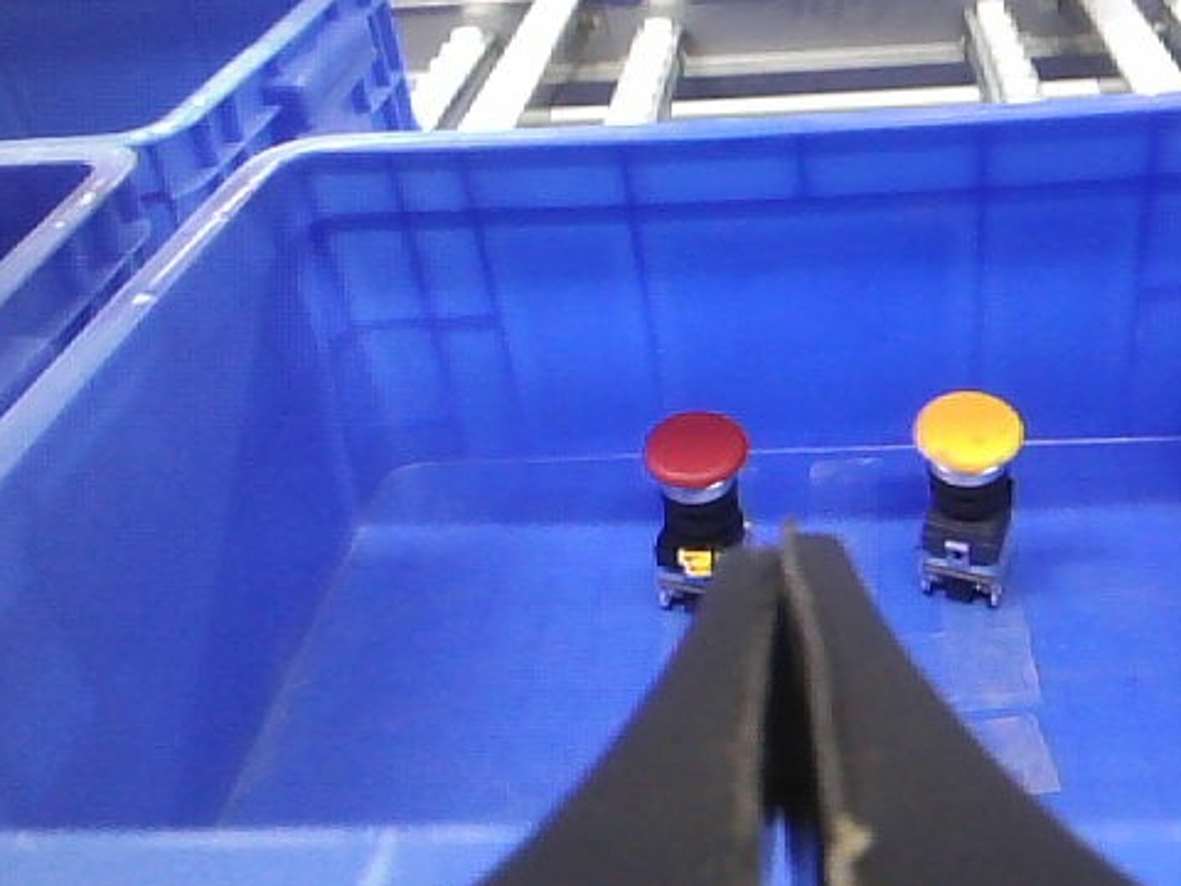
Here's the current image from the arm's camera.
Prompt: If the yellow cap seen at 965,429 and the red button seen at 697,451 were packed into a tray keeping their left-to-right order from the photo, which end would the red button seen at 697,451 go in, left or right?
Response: Left

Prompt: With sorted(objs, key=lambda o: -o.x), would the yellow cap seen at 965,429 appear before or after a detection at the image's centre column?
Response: Before

